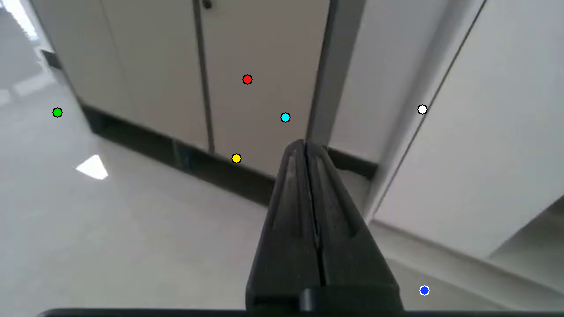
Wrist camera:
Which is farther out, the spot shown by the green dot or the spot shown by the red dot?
the spot shown by the green dot
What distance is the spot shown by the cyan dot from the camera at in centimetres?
58 cm
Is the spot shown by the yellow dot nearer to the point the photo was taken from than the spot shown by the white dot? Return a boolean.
false
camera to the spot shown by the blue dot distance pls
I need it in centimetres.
69 cm
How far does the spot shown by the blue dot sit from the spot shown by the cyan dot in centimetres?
54 cm
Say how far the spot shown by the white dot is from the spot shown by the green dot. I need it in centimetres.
119 cm
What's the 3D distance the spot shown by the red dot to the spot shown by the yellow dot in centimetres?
23 cm
